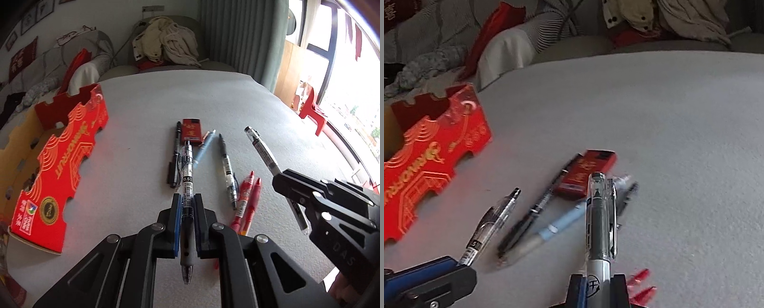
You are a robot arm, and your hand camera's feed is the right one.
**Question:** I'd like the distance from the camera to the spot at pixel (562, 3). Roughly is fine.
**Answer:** 63 inches.

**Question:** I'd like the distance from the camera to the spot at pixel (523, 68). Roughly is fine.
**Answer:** 29 inches.

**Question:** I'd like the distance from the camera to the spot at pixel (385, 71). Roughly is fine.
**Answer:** 70 inches.

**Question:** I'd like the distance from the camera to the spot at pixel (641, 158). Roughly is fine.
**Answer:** 12 inches.

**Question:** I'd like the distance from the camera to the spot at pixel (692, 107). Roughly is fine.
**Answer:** 14 inches.

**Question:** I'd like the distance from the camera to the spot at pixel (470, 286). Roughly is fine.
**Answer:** 6 inches.

